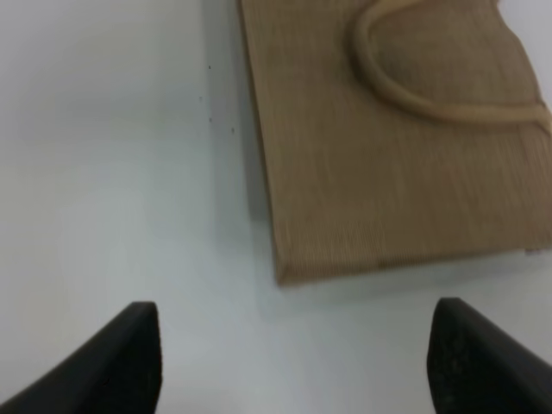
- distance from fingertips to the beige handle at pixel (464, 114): 36 centimetres
